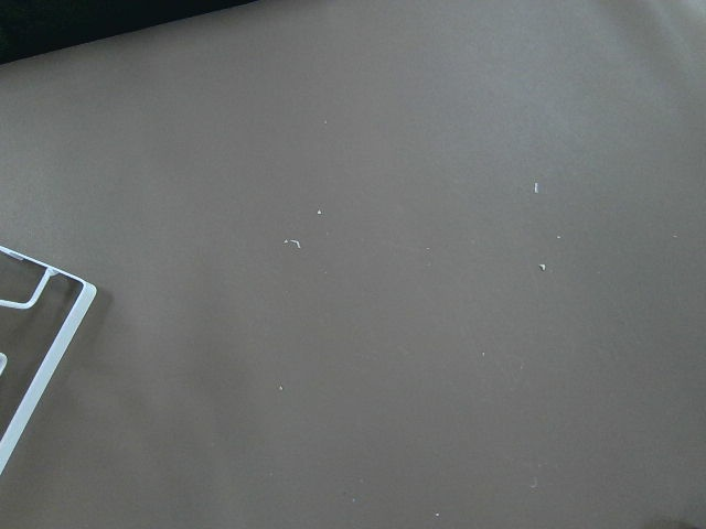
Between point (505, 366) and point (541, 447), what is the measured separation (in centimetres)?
5.0

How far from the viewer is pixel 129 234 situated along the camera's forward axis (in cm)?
33.5

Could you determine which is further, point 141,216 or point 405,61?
point 405,61

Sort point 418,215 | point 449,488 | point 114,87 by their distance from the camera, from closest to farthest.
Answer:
1. point 449,488
2. point 418,215
3. point 114,87

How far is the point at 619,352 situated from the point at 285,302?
0.210 m

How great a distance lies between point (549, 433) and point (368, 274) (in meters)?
0.144

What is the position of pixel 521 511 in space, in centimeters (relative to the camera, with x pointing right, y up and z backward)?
(9.5, -13.9, -29.1)

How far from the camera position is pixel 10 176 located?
0.346 m

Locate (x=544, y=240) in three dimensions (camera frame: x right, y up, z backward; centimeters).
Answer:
(12.5, 1.8, -33.7)

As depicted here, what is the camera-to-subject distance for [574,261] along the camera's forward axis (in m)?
0.333

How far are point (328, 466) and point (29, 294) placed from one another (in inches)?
8.46

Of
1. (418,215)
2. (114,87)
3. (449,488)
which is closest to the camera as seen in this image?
(449,488)

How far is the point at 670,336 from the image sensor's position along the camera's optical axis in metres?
0.320

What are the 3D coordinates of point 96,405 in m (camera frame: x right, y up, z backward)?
(-0.153, -0.082, -0.305)

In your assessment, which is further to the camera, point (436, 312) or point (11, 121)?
point (11, 121)

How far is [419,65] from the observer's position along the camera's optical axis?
1.225ft

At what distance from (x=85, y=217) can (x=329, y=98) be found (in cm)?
18.4

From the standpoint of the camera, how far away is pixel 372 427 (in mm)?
303

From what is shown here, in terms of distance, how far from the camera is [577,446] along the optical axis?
0.301m

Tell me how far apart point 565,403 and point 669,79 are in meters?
0.250

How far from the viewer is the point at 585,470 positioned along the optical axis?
298 millimetres

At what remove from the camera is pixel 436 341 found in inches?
12.51

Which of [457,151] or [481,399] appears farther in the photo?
[457,151]
